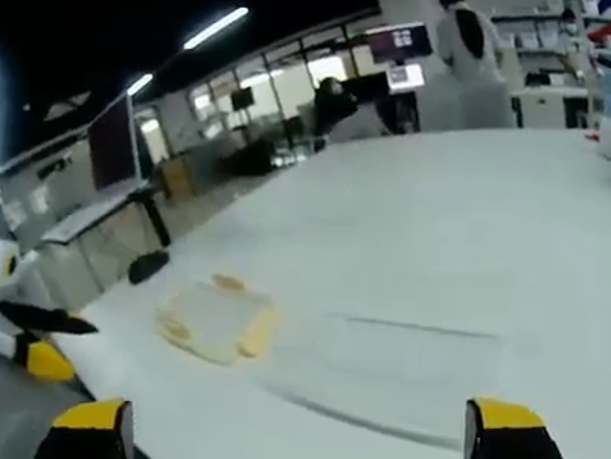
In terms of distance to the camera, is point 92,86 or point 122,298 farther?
point 92,86

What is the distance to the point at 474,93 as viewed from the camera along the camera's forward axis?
190.8 cm

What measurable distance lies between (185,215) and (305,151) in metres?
2.200

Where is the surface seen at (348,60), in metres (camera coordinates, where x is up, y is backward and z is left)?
(2.896, -4.951, -0.735)

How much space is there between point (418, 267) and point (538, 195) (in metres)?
0.286

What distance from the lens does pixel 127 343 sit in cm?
37.8

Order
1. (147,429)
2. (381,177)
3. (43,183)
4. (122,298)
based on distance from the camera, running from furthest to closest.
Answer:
(43,183) → (381,177) → (122,298) → (147,429)

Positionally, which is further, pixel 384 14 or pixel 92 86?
pixel 384 14

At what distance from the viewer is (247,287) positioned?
42.7 centimetres

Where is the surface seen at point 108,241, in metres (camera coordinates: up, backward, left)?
(-0.032, -0.974, 0.681)

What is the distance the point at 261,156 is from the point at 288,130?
66.9 centimetres

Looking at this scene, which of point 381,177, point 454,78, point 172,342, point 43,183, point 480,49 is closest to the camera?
point 172,342

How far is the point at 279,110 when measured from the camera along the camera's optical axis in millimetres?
5180

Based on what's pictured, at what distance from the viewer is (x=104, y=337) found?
0.407 metres

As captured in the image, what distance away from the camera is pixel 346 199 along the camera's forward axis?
65.7cm

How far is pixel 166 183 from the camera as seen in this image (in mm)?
4758

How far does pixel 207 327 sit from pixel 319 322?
14.2 cm

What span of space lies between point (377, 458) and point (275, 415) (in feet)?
0.307

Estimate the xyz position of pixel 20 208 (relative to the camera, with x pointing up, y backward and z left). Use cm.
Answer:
(44.2, -358.2, 443.3)

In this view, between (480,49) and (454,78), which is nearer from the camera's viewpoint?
(480,49)

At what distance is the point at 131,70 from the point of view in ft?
14.274

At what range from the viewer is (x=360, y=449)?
18.4cm

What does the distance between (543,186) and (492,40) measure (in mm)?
2255
